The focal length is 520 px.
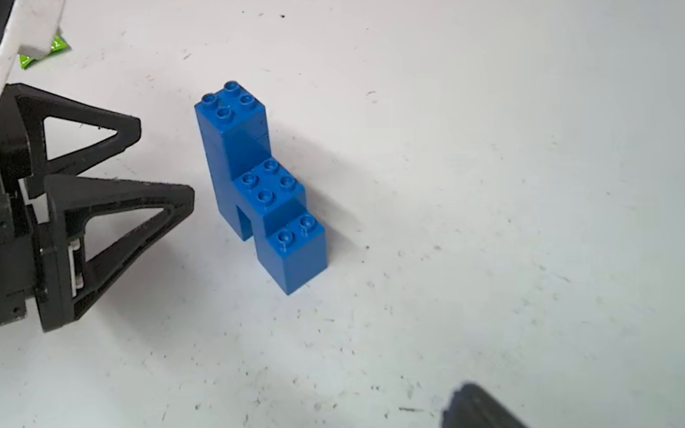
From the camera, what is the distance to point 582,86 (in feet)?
1.488

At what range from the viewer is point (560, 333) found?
1.092ft

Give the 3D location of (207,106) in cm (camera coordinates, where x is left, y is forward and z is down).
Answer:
(7.9, 29.4, -5.9)

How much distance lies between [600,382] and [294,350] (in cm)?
14.9

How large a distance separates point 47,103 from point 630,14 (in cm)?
48.5

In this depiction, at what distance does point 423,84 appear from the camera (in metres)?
0.457

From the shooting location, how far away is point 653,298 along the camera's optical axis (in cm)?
34.8

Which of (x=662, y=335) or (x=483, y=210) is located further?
(x=483, y=210)

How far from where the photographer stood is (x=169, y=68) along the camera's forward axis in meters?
0.476

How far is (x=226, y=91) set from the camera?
0.984ft

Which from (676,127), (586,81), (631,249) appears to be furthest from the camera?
(586,81)

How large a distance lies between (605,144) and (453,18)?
0.561 ft

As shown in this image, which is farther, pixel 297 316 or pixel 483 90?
pixel 483 90

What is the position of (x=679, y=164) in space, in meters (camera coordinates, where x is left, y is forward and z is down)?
(-0.204, 0.407, -0.036)

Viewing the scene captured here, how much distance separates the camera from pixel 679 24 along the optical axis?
49.8 cm

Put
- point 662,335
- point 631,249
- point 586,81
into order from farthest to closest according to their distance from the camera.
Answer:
point 586,81 > point 631,249 > point 662,335

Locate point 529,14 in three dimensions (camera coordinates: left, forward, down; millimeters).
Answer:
(-161, 515, -173)

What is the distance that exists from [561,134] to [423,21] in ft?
0.536

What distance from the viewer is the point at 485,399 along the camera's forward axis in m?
0.105

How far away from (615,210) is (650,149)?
61 millimetres

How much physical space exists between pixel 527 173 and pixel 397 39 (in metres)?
0.170

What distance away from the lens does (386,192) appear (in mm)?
387

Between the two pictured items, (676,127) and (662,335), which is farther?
(676,127)
